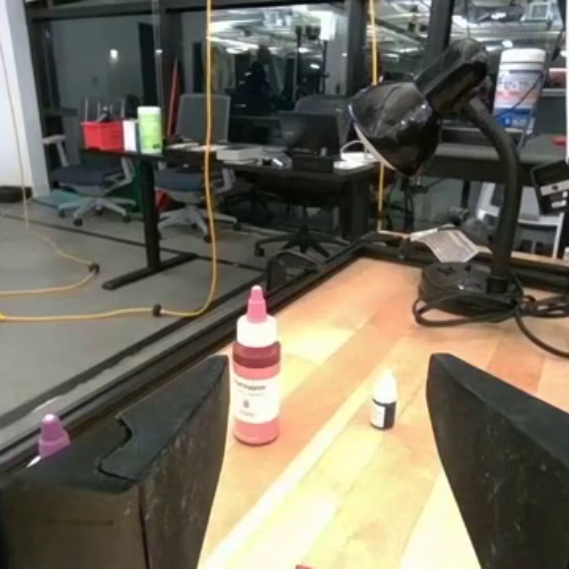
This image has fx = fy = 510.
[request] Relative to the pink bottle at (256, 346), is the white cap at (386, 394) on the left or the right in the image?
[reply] right
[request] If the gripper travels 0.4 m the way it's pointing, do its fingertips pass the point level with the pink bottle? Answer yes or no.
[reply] Yes.
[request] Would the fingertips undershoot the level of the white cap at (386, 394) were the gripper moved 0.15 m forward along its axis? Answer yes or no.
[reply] Yes.
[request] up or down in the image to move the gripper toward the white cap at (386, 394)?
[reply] down
